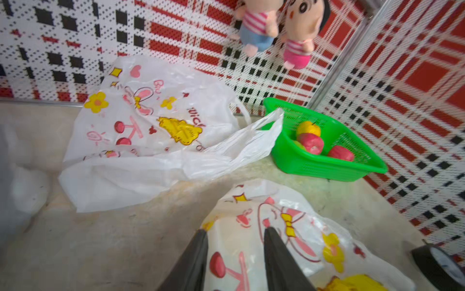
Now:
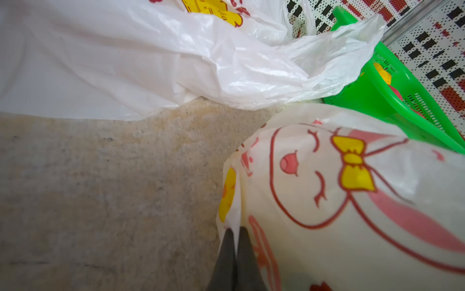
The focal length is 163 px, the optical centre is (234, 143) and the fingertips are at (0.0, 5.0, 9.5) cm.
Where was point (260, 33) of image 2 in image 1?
[215, 131]
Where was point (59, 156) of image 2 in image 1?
[111, 229]
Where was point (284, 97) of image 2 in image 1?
[222, 171]
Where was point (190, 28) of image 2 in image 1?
[170, 159]
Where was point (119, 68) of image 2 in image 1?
[138, 178]
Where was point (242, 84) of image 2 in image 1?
[197, 172]
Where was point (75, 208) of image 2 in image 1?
[120, 255]
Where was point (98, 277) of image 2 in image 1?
[134, 287]
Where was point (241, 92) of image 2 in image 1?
[198, 176]
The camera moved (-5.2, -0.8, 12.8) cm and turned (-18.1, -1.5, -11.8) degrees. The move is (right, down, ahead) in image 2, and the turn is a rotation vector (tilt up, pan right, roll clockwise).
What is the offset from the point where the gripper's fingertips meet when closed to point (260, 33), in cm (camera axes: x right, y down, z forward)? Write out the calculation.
Same point in image 1: (215, 131)
Lens distortion: small, but non-square pixels can throw off triangulation
Depth ≈ 22.0 cm
Right of the camera ≈ 3.5 cm
Down from the camera ≈ -13.9 cm
Offset = (right, down, depth) - fingertips = (3.5, -13.9, 22.0) - (0.0, 5.0, 9.5) = (3.5, -18.9, 12.5) cm
Between the fingers? no
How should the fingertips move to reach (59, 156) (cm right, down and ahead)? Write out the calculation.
Same point in image 1: (111, 229)
Lens distortion: small
Corrected for the turn = (111, 229) rotated by (18.1, 1.5, 11.8) degrees = (119, 147)
Parallax in x = 119 - 59 = 60 px
Pixels from centre = 119 - 234 = -115 px
Depth = (focal length * move right - pixels from centre * move ahead) / parallax = (163 * (-5.2) - (-115) * 12.8) / 60 = (-847.6 - (-1472)) / 60 = 624.4 / 60 = 10.4 cm
Right of the camera = (x - centre x) * depth / focal length = (59 - 234) * 10.4 / 163 = -11.2 cm
Down from the camera = (y - centre y) * depth / focal length = (156 - 143) * 10.4 / 163 = 0.8 cm
Offset = (right, down, depth) - fingertips = (-11.2, 0.8, 10.4) - (0.0, 5.0, 9.5) = (-11.2, -4.2, 0.9) cm
Between the fingers? no
